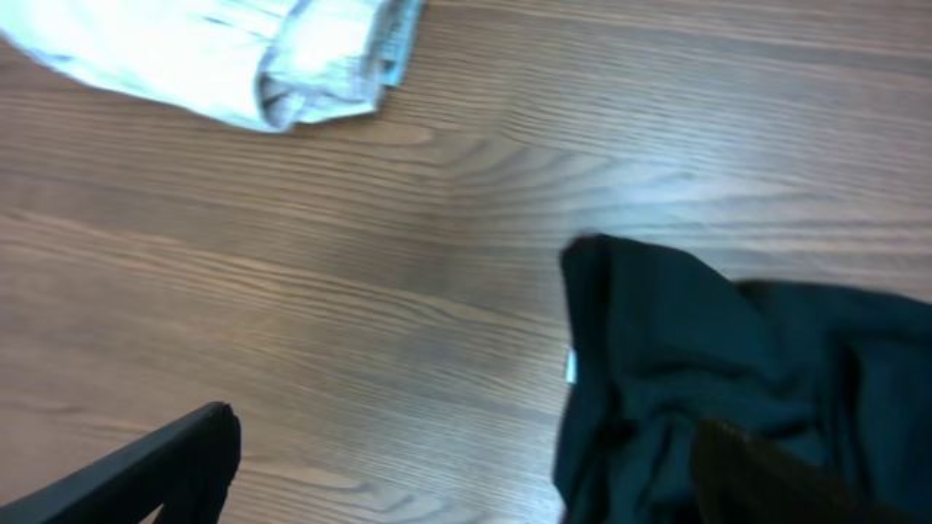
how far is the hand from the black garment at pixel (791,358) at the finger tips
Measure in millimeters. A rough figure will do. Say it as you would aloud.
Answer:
two hundred ninety-six millimetres
